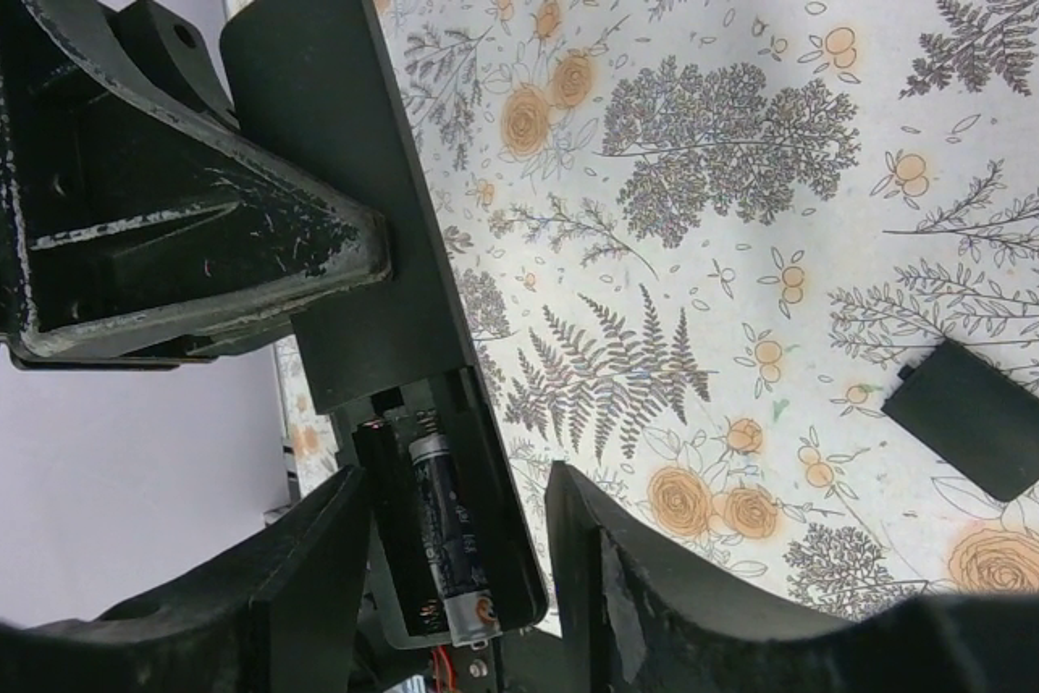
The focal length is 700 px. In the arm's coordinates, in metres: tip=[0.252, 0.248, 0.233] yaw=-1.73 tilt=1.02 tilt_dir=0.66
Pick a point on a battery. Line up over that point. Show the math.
Battery: pixel (448, 529)
Spot straight below the gripper: (458, 481)
Gap right in the image ≈ 0.004 m
Gap up in the image ≈ -0.007 m
Image right, in the arm's axes = (cos(yaw), sin(yaw)) = (cos(-1.73), sin(-1.73)) = (-0.159, -0.987)
Image up, in the arm's axes = (-sin(yaw), cos(yaw)) = (0.987, -0.159)
Move = gap right * image right + gap up * image up = 0.004 * (-0.159, -0.987) + (-0.007) * (0.987, -0.159) = (-0.008, -0.003) m
Goal = tip + move = (0.252, 0.248) + (-0.008, -0.003) = (0.244, 0.245) m
Length of the move = sqrt((-0.008)^2 + (-0.003)^2) = 0.009 m
Lined up to begin with (within 0.02 m)? 0.009 < 0.02, so yes
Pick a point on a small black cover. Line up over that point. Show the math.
Small black cover: pixel (962, 407)
Spot straight below the gripper: (458, 481)
Gap right in the image ≈ 0.034 m
Gap up in the image ≈ -0.018 m, after correcting for the viewing angle (in raw pixels, the point is above the landing spot)
Image right, in the arm's axes = (cos(yaw), sin(yaw)) = (cos(-1.73), sin(-1.73)) = (-0.159, -0.987)
Image up, in the arm's axes = (-sin(yaw), cos(yaw)) = (0.987, -0.159)
Move = gap right * image right + gap up * image up = 0.034 * (-0.159, -0.987) + (-0.018) * (0.987, -0.159) = (-0.023, -0.031) m
Goal = tip + move = (0.252, 0.248) + (-0.023, -0.031) = (0.229, 0.217) m
Length of the move = sqrt((-0.023)^2 + (-0.031)^2) = 0.039 m
Lined up to begin with (within 0.02 m)? 0.039 >= 0.02, so no
